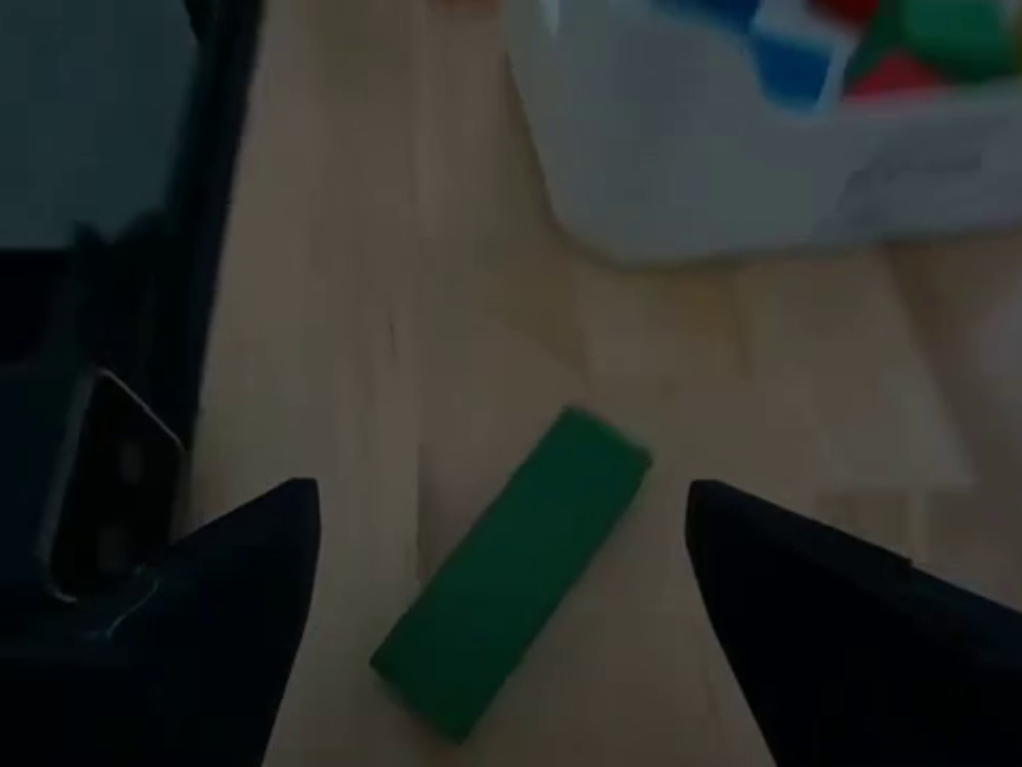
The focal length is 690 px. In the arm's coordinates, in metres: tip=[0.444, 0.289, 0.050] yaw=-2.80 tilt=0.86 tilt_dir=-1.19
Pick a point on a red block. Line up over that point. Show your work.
Red block: at (897, 75)
Spot straight below the gripper: (500, 572)
Gap right in the image ≈ 0.117 m
Gap up in the image ≈ 0.136 m
Image right, in the arm's axes = (cos(yaw), sin(yaw)) = (cos(-2.80), sin(-2.80)) = (-0.942, -0.335)
Image up, in the arm's axes = (-sin(yaw), cos(yaw)) = (0.335, -0.942)
Move = gap right × image right + gap up × image up = 0.117 × (-0.942, -0.335) + 0.136 × (0.335, -0.942) = (-0.065, -0.167) m
New position = tip + move = (0.444, 0.289) + (-0.065, -0.167) = (0.379, 0.122) m
Distance to move = √((-0.065)² + (-0.167)²) = 0.179 m
Lined up to begin with (within 0.02 m)? 0.179 ≥ 0.02, so no
